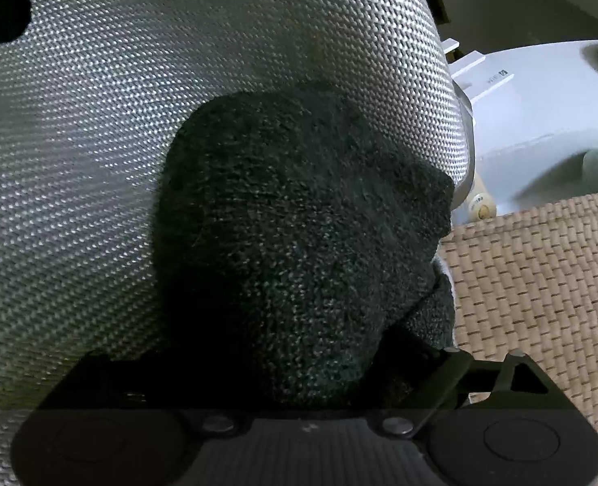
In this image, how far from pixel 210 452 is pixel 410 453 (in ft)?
0.120

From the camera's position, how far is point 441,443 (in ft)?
0.142

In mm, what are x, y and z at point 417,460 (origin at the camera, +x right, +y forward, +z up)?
(21, 40, -38)

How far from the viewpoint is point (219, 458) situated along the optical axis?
1.66 inches

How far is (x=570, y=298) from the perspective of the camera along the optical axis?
175 mm

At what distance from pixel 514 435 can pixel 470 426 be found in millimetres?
11

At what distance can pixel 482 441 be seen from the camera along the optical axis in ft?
0.134

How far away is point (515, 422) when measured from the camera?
0.043 m

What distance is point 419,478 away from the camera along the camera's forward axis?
36 mm

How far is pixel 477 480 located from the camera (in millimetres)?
32

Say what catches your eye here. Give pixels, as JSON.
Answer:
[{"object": "tan woven mat", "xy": [530, 282]}, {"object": "silver-grey woven cushion", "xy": [84, 139]}]

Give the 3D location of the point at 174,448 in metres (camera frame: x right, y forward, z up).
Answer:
(-0.024, 0.043, -0.038)

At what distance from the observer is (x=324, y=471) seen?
0.039m
